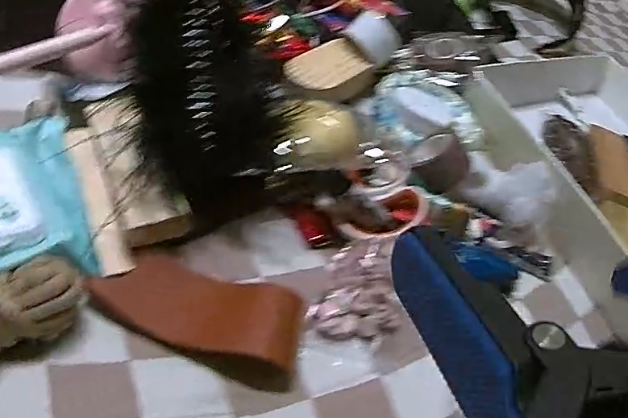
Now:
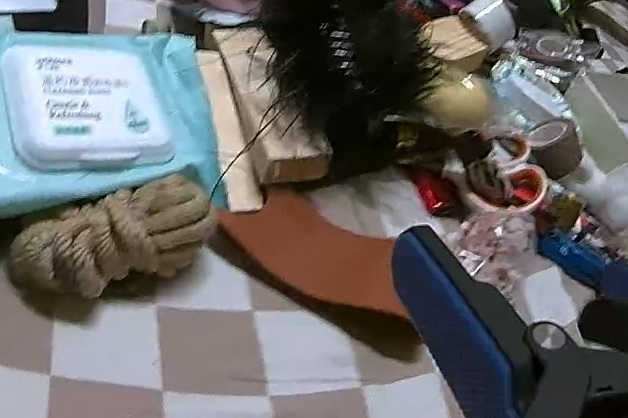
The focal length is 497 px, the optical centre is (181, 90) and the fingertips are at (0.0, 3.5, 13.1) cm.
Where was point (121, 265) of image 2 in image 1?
[8, 335]
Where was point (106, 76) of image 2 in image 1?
out of view
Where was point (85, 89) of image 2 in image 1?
out of view
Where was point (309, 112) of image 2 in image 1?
[169, 175]
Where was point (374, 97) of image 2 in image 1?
[227, 154]
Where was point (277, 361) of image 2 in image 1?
[153, 402]
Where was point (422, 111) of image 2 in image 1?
[277, 159]
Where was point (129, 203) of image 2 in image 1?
[7, 284]
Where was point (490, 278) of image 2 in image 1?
[368, 303]
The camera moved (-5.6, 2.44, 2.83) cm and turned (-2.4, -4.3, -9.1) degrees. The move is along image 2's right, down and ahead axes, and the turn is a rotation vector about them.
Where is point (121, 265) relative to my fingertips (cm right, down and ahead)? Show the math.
Same point in image 1: (8, 335)
Lens distortion: too large to triangulate
Estimated depth ≈ 16.9 cm
Right of the camera ≈ -2.2 cm
Down from the camera ≈ 6.3 cm
Offset = (right, down, depth) - fingertips = (-2.2, 6.3, 16.9) - (0.0, 3.5, 13.1) = (-2.2, 2.8, 3.8) cm
Would closing now pinch that exact spot? no
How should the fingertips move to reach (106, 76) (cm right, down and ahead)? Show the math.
Same point in image 1: out of view, so can't triangulate
Estimated depth ≈ 21.3 cm
Right of the camera = (x - centre x) · depth / focal length = (106 - 181) · 21.3 / 497 = -3.2 cm
Down from the camera = (y - centre y) · depth / focal length = (76 - 90) · 21.3 / 497 = -0.6 cm
Offset = (right, down, depth) - fingertips = (-3.2, -0.6, 21.3) - (0.0, 3.5, 13.1) = (-3.2, -4.1, 8.2) cm
Would closing now pinch that exact spot? no
